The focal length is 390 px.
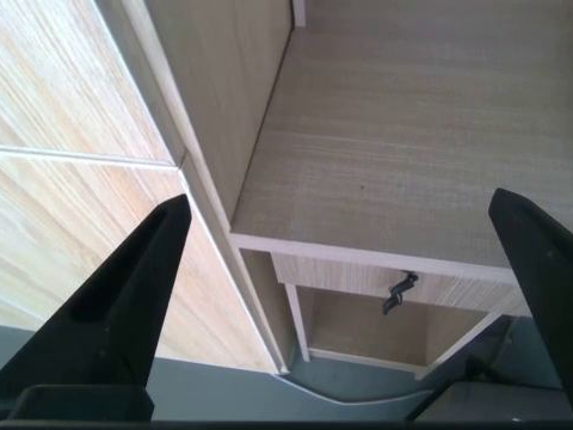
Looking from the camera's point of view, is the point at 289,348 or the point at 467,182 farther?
the point at 289,348

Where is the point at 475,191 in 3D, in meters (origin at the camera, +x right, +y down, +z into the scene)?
(0.188, -0.023, 0.376)

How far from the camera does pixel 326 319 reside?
0.91 m

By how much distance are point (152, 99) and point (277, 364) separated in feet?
2.38

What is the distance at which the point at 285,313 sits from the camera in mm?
734

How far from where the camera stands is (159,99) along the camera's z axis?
23.4 centimetres

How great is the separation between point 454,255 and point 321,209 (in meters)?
0.13

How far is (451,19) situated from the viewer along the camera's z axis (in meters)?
0.53

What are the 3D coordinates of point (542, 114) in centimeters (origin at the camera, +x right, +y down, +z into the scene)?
(29.0, -11.4, 42.5)

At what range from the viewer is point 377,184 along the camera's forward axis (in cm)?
38.7

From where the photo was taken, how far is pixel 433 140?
414 millimetres

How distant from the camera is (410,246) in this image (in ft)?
1.14

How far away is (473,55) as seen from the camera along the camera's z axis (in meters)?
0.49

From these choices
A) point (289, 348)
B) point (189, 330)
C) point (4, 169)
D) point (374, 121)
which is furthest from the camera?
point (289, 348)

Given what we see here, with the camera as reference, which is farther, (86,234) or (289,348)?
(289,348)

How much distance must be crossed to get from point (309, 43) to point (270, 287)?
13.45 inches

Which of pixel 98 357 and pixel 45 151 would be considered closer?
pixel 98 357

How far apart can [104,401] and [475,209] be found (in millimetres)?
369

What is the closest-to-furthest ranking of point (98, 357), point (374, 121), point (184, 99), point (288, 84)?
1. point (98, 357)
2. point (184, 99)
3. point (374, 121)
4. point (288, 84)

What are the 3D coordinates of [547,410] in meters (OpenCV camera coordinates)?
(0.610, 0.457, 0.861)

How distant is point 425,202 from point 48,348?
1.150 feet

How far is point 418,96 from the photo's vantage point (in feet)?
1.48

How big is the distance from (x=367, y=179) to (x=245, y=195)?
12.5 cm
